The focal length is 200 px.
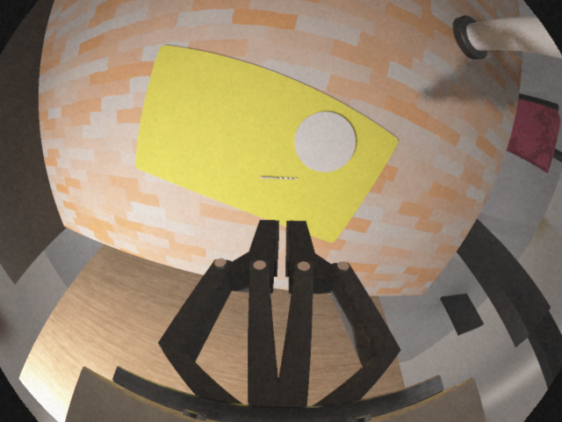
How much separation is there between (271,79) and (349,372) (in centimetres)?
76.8

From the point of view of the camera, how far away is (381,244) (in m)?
0.388

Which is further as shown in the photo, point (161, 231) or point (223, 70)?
point (161, 231)

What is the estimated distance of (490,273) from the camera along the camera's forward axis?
558mm

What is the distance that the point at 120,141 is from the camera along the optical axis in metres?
0.281

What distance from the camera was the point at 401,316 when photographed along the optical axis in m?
2.028

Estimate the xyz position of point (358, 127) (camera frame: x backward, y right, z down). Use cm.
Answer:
(-26.9, 11.8, -12.7)

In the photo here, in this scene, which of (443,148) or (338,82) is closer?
(338,82)

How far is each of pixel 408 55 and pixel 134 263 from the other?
40.67 inches

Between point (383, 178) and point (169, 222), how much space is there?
0.422 m

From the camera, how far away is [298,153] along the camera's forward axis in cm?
29.2

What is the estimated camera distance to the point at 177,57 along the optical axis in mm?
214

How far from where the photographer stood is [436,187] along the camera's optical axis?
314mm

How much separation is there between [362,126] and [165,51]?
334 millimetres

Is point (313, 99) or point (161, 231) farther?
point (161, 231)

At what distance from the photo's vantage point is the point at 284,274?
1.435ft

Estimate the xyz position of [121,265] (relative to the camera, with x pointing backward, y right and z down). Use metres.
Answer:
(-0.622, -0.660, 0.224)
